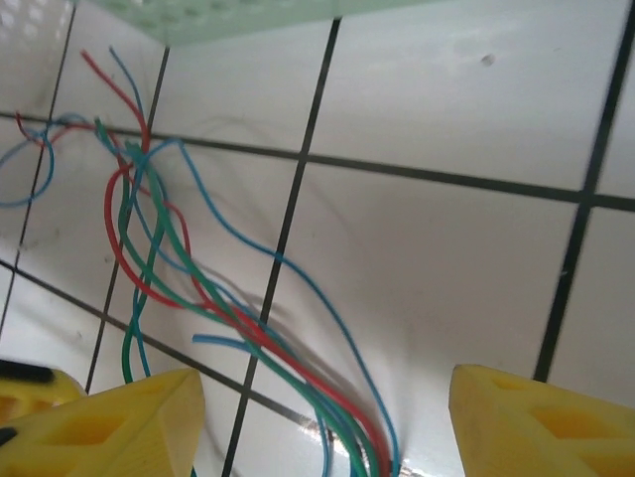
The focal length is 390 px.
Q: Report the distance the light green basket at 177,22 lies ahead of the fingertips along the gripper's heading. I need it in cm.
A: 13.2 cm.
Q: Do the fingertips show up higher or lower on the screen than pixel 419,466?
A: Higher.
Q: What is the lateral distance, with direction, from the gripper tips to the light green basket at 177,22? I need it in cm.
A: Left: 6.5 cm.
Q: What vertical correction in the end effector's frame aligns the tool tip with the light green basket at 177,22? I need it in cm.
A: Up: 8.3 cm.
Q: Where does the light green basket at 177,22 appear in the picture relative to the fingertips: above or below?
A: Above.
